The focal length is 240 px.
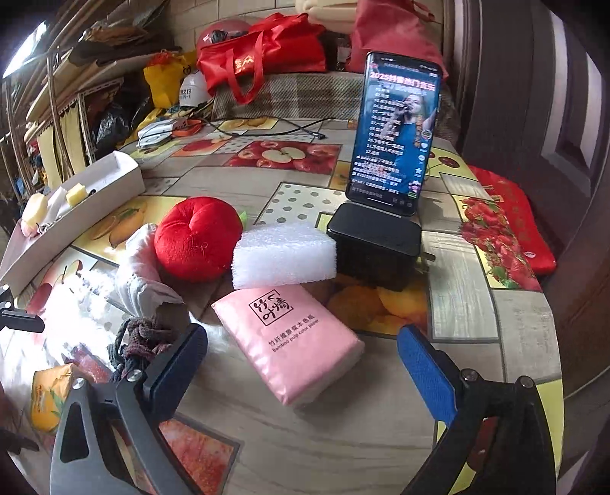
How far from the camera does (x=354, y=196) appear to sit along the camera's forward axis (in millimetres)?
225

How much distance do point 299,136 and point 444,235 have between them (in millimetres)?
318

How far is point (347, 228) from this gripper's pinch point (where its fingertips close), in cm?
6.9

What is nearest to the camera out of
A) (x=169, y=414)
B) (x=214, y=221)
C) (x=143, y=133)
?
(x=169, y=414)

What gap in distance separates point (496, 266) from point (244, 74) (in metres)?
0.72

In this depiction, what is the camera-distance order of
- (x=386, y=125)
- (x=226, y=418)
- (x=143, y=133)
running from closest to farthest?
(x=226, y=418), (x=386, y=125), (x=143, y=133)

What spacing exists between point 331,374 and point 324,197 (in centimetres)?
19.2

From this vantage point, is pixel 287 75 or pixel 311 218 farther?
pixel 287 75

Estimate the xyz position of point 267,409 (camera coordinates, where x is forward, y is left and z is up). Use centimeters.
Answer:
(10.6, 1.9, -8.0)

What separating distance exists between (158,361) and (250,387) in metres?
0.06

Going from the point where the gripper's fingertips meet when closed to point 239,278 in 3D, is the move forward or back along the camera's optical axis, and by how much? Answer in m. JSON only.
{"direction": "back", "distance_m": 0.018}

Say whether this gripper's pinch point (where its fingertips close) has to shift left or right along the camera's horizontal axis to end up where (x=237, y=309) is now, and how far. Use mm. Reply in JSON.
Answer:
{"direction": "left", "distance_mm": 36}

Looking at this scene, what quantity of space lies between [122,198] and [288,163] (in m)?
0.24

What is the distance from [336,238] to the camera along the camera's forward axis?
15.6 cm

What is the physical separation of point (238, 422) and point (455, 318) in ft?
0.51

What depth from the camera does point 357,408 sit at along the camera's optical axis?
105 millimetres

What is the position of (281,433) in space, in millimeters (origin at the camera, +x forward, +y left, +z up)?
(96, 10, -90)

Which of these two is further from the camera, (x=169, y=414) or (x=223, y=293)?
(x=223, y=293)

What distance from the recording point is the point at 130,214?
240mm

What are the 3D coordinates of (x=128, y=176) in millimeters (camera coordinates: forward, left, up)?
(244, 240, 114)

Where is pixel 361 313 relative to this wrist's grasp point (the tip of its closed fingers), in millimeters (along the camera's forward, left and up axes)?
(21, -39, 0)

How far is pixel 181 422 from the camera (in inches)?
3.73

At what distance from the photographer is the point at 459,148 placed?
48.2 cm

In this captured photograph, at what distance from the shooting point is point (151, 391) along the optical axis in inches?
2.25

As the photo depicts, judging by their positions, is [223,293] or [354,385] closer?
[354,385]

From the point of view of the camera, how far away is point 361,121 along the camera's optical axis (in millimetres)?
190

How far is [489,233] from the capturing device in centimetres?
19.4
